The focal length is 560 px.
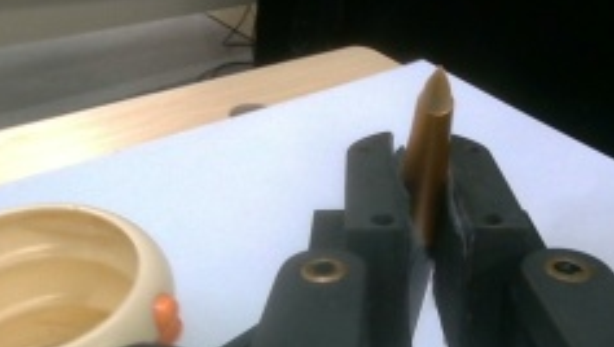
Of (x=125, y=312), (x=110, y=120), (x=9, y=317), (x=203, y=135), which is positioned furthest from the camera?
(x=110, y=120)

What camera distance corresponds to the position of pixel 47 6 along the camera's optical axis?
57.17 inches

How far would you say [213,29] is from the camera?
2128 millimetres

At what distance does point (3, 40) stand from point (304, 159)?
1.240 metres

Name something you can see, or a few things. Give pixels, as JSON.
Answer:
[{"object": "stick", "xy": [428, 151]}]

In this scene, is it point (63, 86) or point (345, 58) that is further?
point (63, 86)

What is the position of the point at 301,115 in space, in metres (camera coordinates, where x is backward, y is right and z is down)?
(-0.537, -0.004, -0.056)

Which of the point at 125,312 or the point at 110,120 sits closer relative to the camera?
the point at 125,312

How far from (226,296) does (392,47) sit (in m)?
1.219

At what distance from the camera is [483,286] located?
3.02 inches

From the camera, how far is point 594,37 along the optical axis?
1024 mm

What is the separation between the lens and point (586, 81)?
3.495 feet

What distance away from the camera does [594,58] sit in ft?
3.402

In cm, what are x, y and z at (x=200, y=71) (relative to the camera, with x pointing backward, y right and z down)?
(-195.1, -36.0, -35.4)

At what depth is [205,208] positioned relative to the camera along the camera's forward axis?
1.349 ft

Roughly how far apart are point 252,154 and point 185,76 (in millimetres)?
1517

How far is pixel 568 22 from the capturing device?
1055 millimetres

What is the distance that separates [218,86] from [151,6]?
3.885 ft
